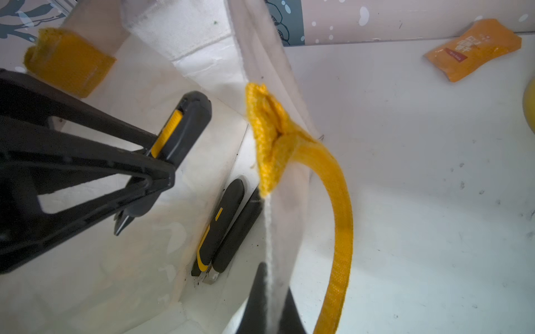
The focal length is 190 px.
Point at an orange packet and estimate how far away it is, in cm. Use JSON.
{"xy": [489, 41], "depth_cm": 26.2}
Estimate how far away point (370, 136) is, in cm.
28.3
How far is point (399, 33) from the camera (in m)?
0.346
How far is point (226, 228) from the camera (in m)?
0.284
